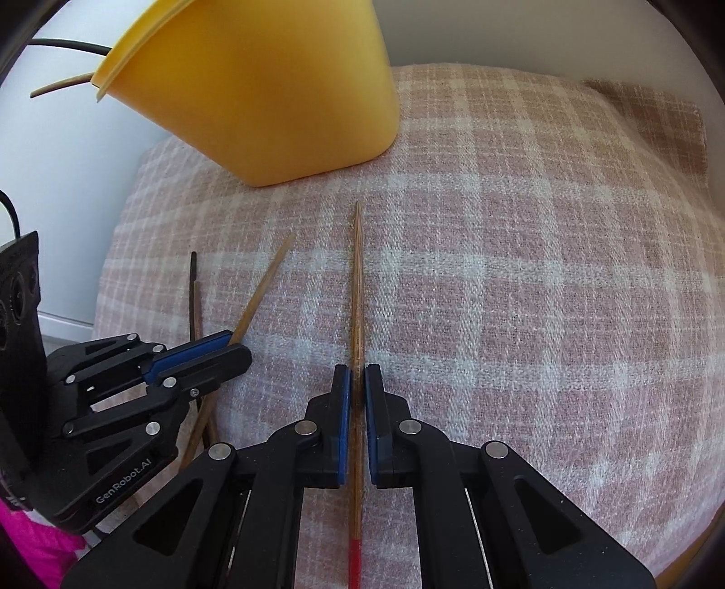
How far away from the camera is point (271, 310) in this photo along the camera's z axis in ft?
0.487

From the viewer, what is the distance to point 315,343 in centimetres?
13.5

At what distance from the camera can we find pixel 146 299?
199mm

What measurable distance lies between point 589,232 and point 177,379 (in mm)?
211

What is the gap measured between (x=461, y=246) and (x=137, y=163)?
0.459 metres

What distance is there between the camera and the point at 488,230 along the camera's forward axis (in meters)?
0.119

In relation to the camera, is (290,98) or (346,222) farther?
(346,222)

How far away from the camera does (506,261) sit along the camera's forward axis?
11.3 centimetres

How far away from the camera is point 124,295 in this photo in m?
0.218

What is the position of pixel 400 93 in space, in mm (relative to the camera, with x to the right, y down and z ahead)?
(31, -150, 159)

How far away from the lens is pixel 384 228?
5.37 inches

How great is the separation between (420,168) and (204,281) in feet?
0.515

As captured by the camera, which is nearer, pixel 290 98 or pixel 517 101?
pixel 290 98

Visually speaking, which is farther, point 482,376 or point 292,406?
point 292,406

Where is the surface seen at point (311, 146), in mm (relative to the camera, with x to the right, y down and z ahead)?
(-25, -83, 132)

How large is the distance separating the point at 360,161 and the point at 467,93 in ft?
0.318

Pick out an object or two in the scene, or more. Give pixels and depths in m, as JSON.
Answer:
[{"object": "loose dark chopsticks", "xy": [196, 295], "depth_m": 0.170}, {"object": "cloth", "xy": [521, 272], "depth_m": 0.109}]

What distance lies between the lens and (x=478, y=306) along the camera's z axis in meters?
0.113
